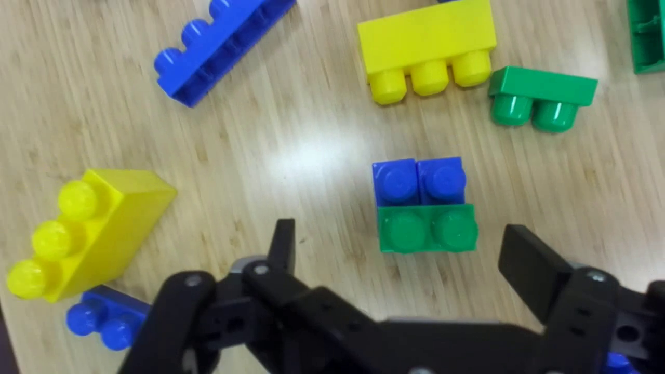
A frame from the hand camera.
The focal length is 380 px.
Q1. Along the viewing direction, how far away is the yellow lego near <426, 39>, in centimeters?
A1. 27.8

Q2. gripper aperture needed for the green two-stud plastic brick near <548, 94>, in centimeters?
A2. 4.2

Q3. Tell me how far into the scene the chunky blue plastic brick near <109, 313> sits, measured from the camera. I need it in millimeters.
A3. 328

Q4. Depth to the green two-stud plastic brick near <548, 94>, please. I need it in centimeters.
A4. 27.2

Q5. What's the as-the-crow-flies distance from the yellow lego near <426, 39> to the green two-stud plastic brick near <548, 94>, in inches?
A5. 3.7

